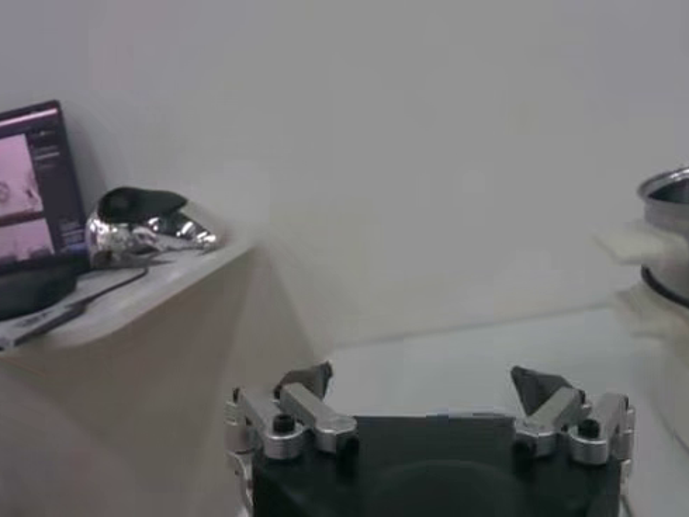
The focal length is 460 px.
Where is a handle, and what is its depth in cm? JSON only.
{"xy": [639, 245], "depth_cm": 33.0}
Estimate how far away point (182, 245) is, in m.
0.65
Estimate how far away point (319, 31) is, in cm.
62.7
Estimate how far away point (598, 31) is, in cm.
59.6
